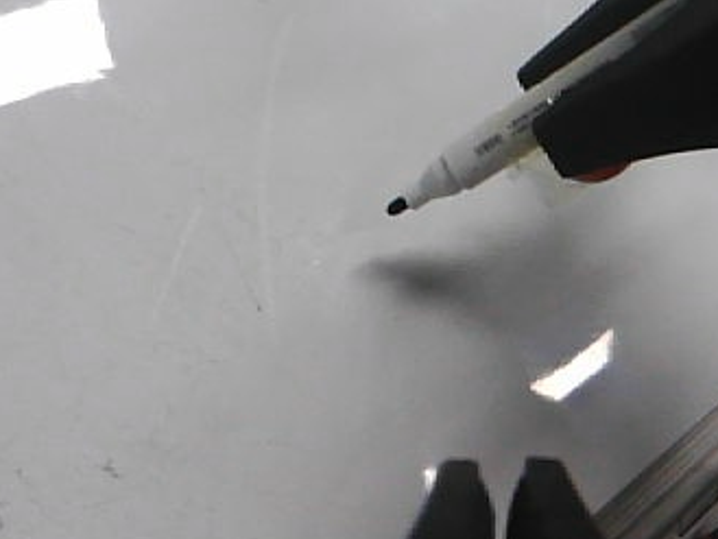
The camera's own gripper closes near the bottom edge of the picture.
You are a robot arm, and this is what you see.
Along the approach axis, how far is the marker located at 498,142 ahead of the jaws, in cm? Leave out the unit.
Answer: 19.7
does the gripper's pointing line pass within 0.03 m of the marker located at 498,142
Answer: Yes
